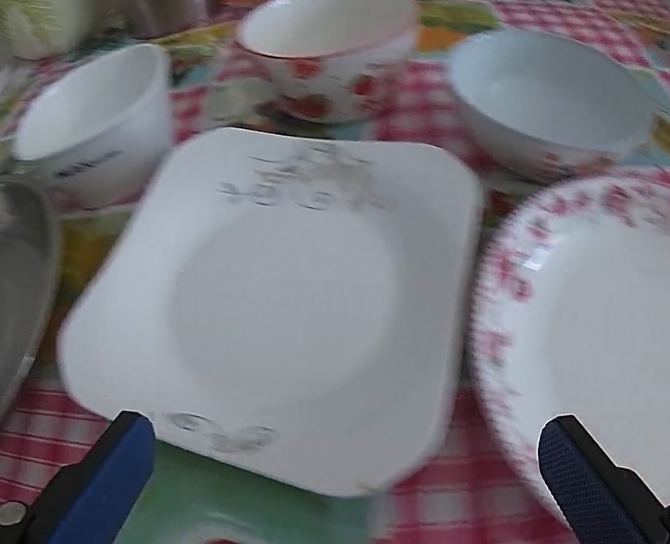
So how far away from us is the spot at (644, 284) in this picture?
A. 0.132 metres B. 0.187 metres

B

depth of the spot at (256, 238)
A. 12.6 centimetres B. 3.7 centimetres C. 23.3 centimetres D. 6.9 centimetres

C

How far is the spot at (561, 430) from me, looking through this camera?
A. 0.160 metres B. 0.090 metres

B

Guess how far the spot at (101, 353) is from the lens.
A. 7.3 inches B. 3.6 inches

A

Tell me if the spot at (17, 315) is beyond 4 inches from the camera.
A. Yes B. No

A

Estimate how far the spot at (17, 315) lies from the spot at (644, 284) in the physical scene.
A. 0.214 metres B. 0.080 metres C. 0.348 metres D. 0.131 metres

C

